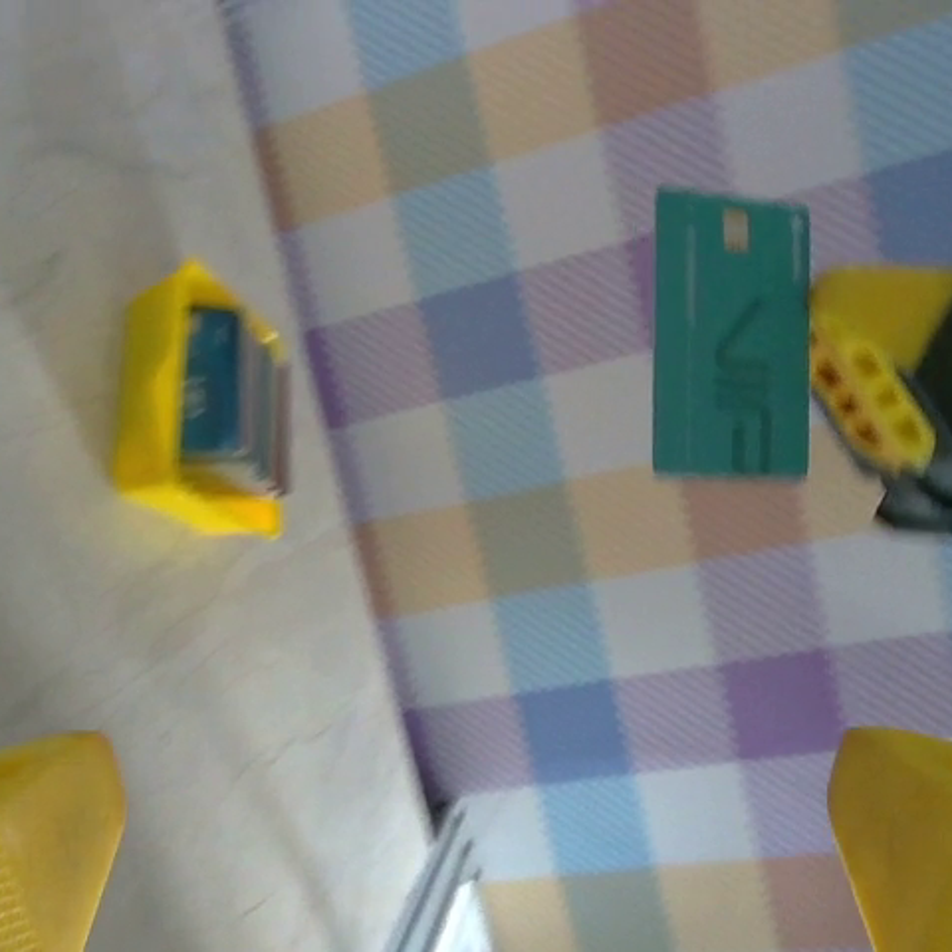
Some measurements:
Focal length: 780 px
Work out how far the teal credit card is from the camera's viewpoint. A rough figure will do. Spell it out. two hundred thirty-eight millimetres
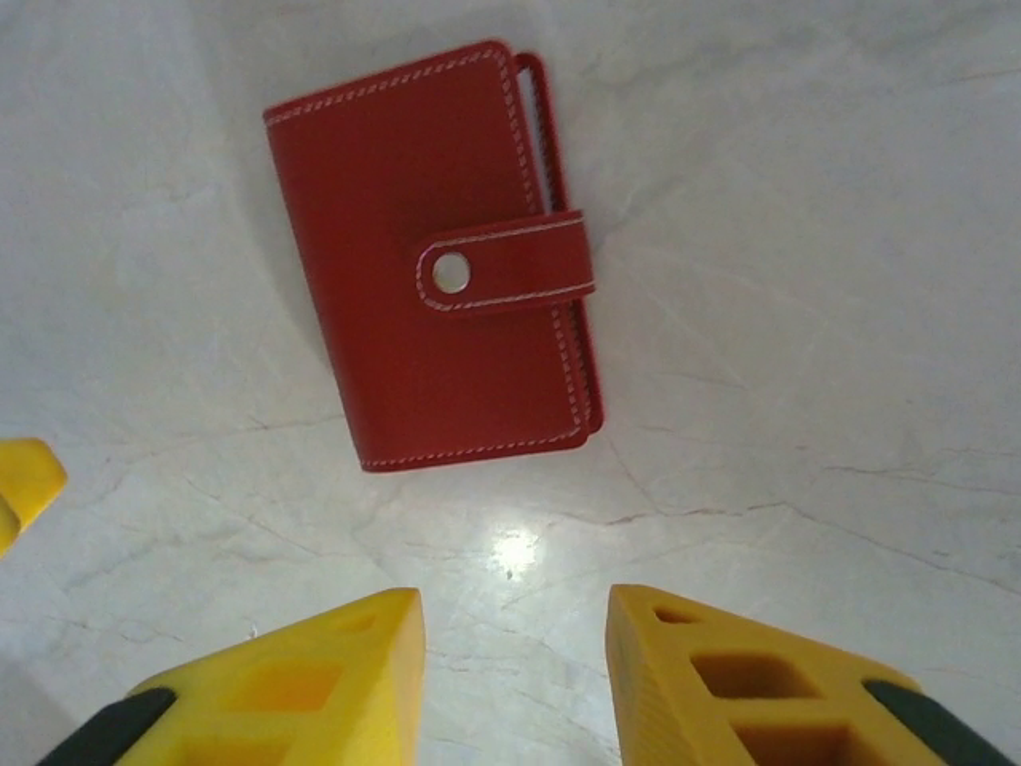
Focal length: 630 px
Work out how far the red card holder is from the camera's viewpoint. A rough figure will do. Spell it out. one hundred fifty-nine millimetres
